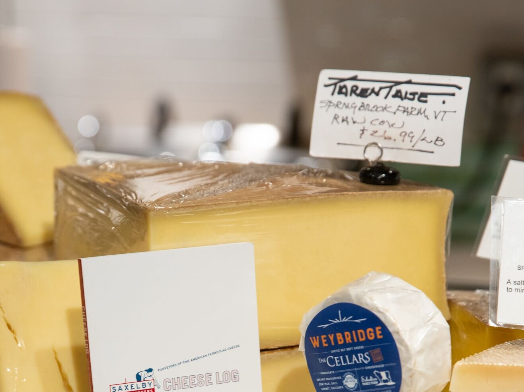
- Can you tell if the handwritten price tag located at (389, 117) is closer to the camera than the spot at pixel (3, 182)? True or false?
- True.
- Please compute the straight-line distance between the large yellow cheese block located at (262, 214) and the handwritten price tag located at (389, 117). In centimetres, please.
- 14.5 cm.
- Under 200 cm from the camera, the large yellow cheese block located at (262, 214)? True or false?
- True.
